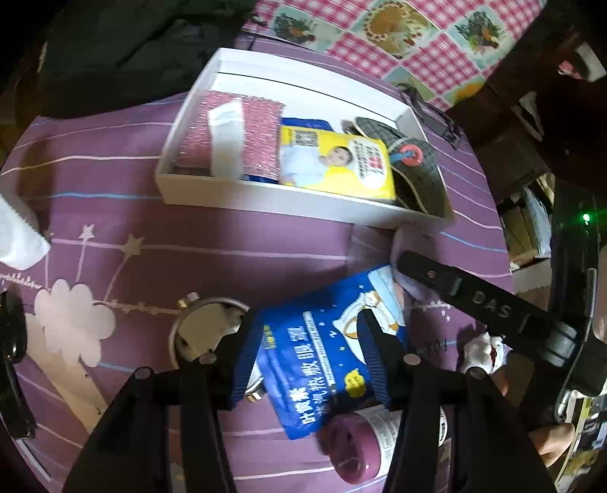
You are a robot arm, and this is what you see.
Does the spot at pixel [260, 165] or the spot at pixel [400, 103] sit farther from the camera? The spot at pixel [400, 103]
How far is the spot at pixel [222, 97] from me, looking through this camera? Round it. ~17 centimeters
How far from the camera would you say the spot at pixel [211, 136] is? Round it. ~15 centimeters
